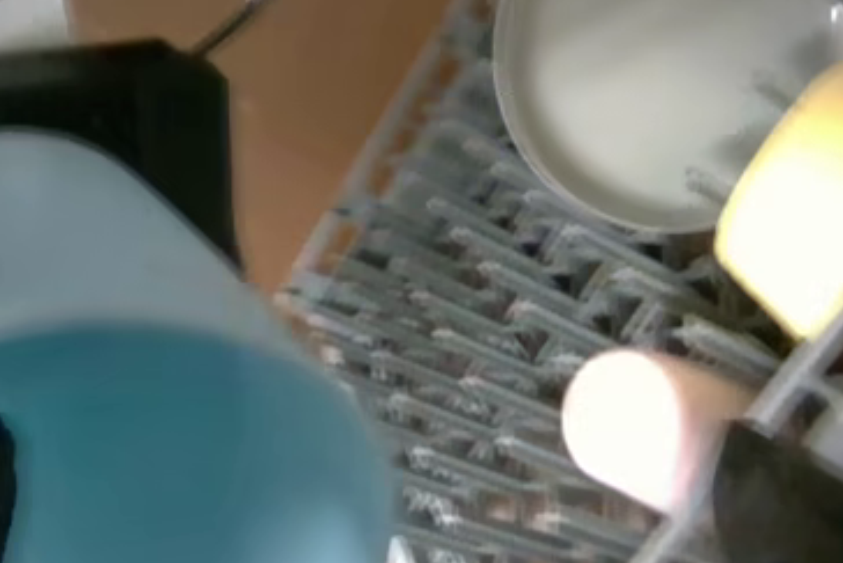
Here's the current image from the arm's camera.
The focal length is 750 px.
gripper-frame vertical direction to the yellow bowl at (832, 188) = down
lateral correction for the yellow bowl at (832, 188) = right
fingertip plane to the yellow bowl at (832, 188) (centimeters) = 15.7
